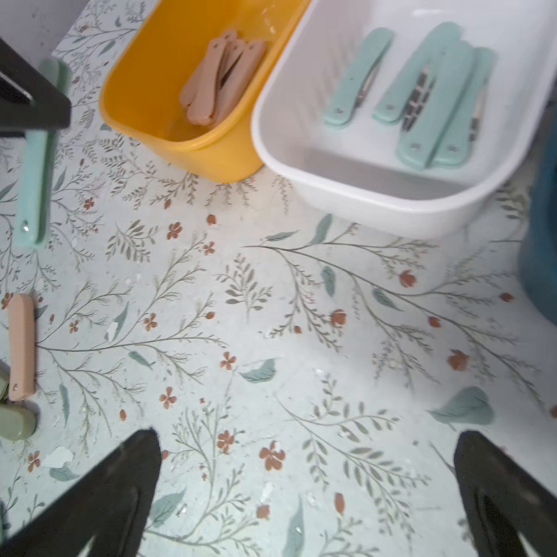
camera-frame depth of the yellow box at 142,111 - 31.2 centimeters
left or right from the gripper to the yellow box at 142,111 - left
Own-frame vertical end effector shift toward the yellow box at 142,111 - up
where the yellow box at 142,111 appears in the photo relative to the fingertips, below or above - above
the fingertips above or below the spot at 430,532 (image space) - above
